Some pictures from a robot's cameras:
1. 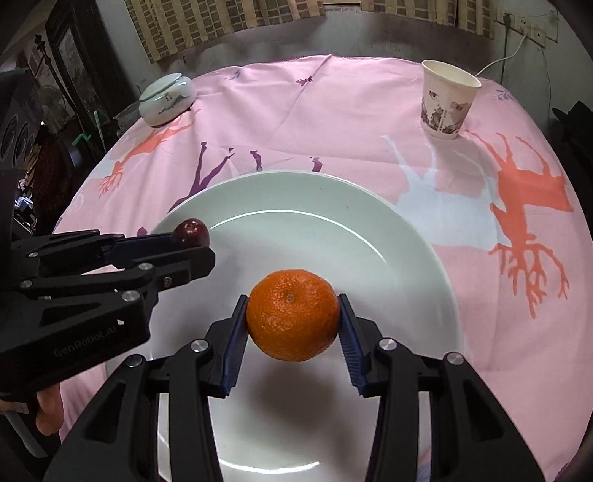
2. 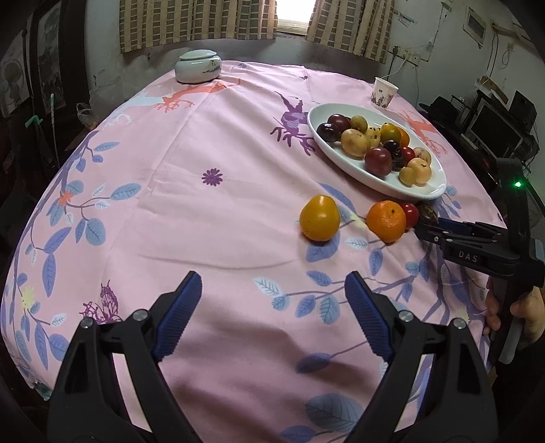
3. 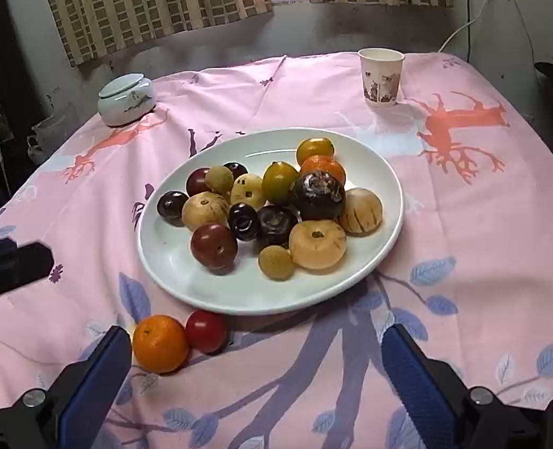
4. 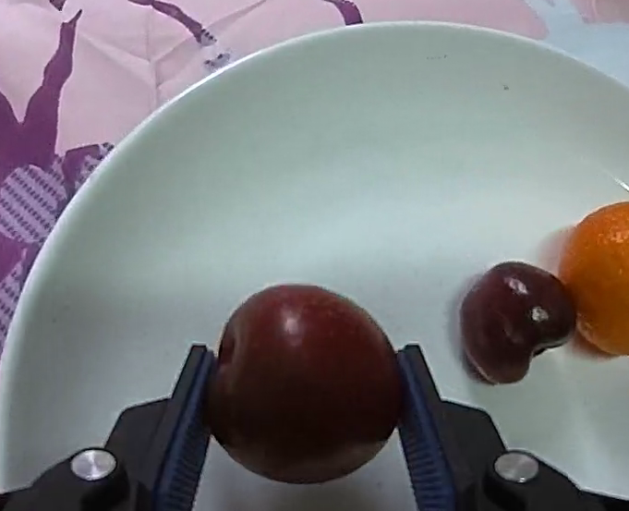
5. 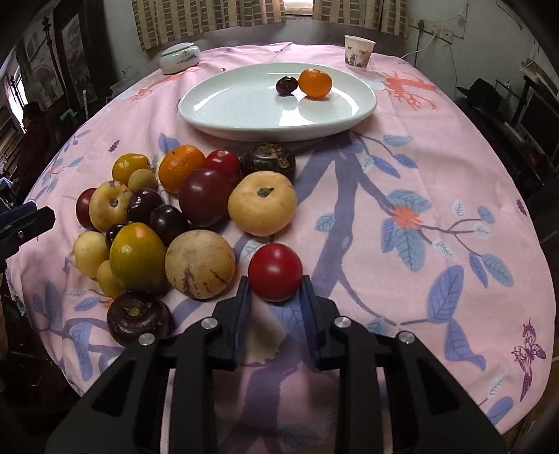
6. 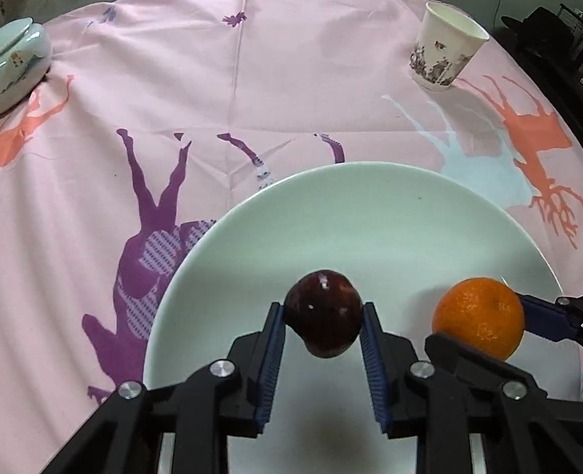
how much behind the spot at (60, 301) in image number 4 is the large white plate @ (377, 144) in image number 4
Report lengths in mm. Relative to the spot at (60, 301) in image number 4, the large white plate @ (377, 144) in image number 4 is further back by 48 mm.
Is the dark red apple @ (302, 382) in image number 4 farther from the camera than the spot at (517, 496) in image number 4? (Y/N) Y
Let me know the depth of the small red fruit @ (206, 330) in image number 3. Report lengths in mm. The small red fruit @ (206, 330) in image number 3 appears at a camera distance of 222 mm.
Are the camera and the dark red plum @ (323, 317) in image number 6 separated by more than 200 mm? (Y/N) N
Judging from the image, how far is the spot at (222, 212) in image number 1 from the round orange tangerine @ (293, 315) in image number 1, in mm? The spot at (222, 212) in image number 1 and the round orange tangerine @ (293, 315) in image number 1 are 125 mm apart.
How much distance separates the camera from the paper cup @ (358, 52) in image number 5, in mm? The paper cup @ (358, 52) in image number 5 appears at a camera distance of 329 mm.
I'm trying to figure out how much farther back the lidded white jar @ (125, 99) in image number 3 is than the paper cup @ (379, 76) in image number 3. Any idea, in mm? The distance from the camera to the lidded white jar @ (125, 99) in image number 3 exceeds that to the paper cup @ (379, 76) in image number 3 by 155 mm.
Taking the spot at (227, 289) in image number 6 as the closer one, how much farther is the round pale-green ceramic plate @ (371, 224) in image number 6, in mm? Depth-wise, the round pale-green ceramic plate @ (371, 224) in image number 6 exceeds the spot at (227, 289) in image number 6 by 30 mm.
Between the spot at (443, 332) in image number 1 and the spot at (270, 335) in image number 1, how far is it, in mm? The Euclidean distance from the spot at (270, 335) in image number 1 to the spot at (443, 332) in image number 1 measures 96 mm.
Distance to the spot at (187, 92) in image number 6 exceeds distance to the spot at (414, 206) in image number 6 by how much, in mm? The range offset of the spot at (187, 92) in image number 6 beyond the spot at (414, 206) in image number 6 is 62 mm.
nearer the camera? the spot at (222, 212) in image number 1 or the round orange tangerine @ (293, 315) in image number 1 Looking at the spot at (222, 212) in image number 1 and the round orange tangerine @ (293, 315) in image number 1, what sits nearer the lens is the round orange tangerine @ (293, 315) in image number 1.
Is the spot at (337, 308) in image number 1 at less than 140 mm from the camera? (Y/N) Y
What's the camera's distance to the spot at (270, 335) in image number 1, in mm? The distance between the lens and the spot at (270, 335) in image number 1 is 97 mm.
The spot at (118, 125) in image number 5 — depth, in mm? The distance between the lens and the spot at (118, 125) in image number 5 is 293 mm.
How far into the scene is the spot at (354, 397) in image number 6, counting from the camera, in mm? The camera is separated from the spot at (354, 397) in image number 6 by 145 mm.
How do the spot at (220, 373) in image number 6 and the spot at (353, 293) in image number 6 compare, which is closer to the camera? Comparing the spot at (220, 373) in image number 6 with the spot at (353, 293) in image number 6, the nearer to the camera is the spot at (220, 373) in image number 6.
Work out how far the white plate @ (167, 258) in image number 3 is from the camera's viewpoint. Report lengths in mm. Seen from the camera, the white plate @ (167, 258) in image number 3 lies at a depth of 298 mm.
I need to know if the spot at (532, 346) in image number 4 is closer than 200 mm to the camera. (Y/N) Y
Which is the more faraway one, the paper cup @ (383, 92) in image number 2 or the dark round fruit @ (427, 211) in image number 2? For the paper cup @ (383, 92) in image number 2 versus the dark round fruit @ (427, 211) in image number 2, the deeper object is the paper cup.
